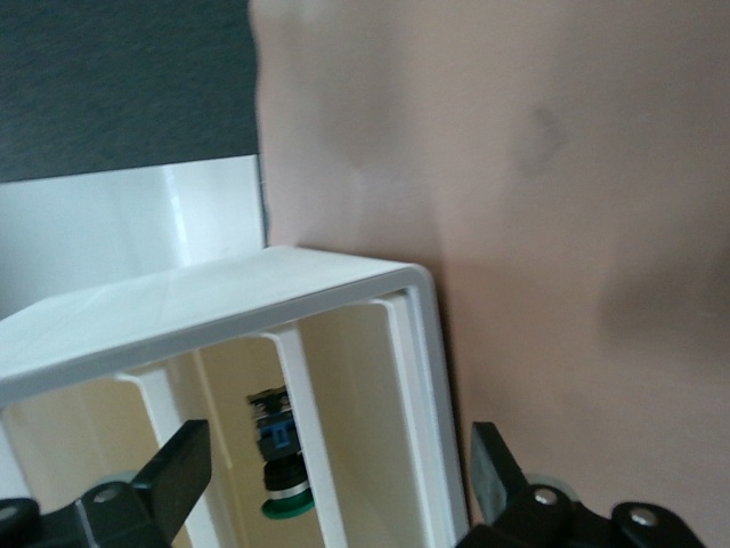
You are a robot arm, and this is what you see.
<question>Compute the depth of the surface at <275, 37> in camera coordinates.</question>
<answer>463 mm</answer>
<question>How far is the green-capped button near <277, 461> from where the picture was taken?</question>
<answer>285 mm</answer>
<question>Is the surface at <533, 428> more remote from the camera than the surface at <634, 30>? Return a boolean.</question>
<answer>true</answer>
